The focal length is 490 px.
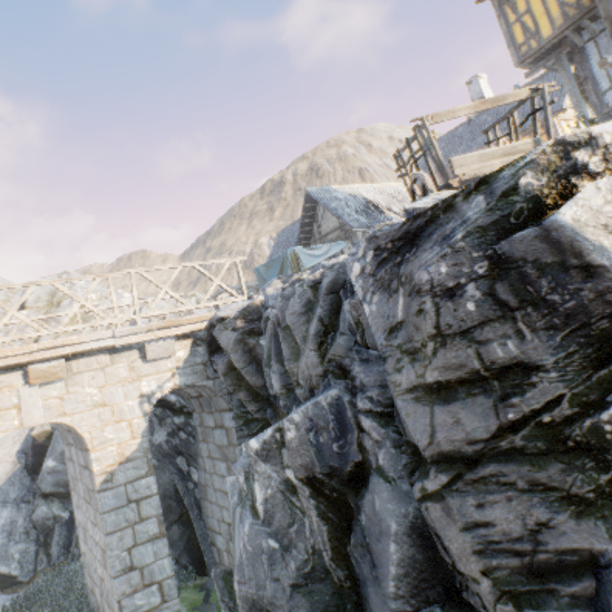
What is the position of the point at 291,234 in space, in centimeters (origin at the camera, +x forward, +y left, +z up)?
(3066, 107, 453)

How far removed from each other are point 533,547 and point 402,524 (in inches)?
53.0

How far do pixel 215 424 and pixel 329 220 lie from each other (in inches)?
610

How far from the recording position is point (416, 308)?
5.50m

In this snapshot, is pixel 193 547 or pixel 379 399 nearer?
pixel 379 399

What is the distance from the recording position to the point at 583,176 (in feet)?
15.1

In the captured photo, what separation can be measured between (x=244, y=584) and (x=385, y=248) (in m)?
5.47

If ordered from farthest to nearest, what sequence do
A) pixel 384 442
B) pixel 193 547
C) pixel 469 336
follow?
pixel 193 547, pixel 384 442, pixel 469 336

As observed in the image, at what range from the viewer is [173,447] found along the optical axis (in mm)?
13242

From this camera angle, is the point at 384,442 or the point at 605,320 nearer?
the point at 605,320

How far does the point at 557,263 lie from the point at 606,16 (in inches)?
537

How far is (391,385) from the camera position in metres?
5.85

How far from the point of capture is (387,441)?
6158 mm

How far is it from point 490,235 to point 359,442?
2990 millimetres

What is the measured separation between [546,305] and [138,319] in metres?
7.50

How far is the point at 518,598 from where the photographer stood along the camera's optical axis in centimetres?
510

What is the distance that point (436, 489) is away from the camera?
17.7ft

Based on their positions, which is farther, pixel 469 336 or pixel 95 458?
pixel 95 458

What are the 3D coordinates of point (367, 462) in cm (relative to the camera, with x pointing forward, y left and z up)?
(642, -70, -191)

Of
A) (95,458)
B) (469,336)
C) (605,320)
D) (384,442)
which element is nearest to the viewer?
(605,320)

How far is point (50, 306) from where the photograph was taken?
29.2 meters

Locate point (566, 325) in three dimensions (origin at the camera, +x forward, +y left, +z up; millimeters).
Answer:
(4680, -2207, -145)

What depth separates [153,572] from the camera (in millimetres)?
9332
